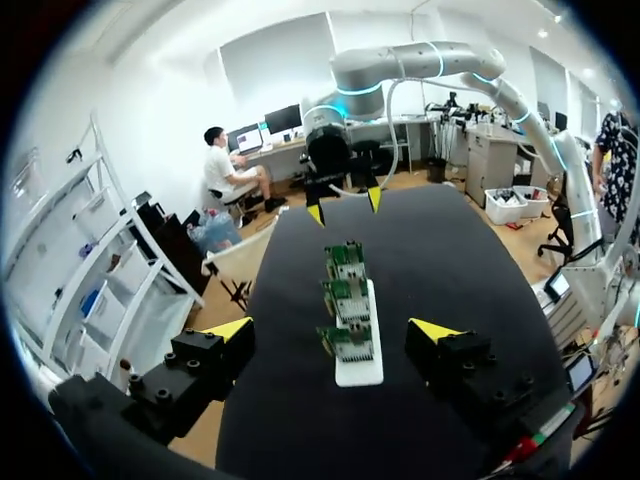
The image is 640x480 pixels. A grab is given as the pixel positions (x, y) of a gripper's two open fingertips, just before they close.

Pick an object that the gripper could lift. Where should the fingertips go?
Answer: [[316, 338], [377, 333]]

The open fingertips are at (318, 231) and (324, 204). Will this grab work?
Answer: Yes

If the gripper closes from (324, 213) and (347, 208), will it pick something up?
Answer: No

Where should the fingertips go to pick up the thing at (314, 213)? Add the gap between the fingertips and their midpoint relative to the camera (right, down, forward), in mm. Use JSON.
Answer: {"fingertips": [[304, 220], [328, 213]], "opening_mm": 45, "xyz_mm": [-23, -49, 371]}

